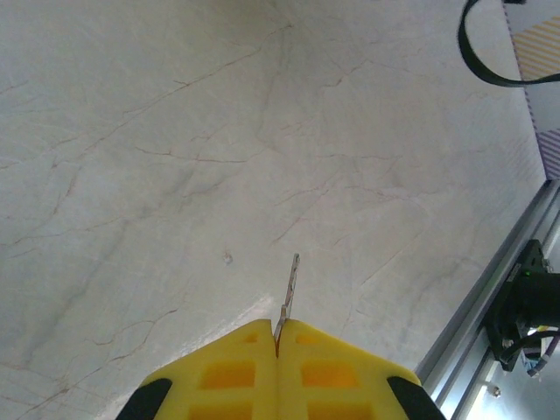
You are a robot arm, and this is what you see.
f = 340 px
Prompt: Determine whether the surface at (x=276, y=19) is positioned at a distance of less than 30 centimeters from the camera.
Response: yes

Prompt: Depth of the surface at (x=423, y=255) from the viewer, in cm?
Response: 30.2 centimeters

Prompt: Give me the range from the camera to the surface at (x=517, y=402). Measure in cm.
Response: 39.0 centimeters

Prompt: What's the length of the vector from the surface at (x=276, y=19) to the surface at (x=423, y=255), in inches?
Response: 8.8 inches

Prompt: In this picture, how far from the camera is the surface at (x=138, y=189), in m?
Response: 0.159 meters

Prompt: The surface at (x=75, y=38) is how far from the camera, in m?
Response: 0.148 meters

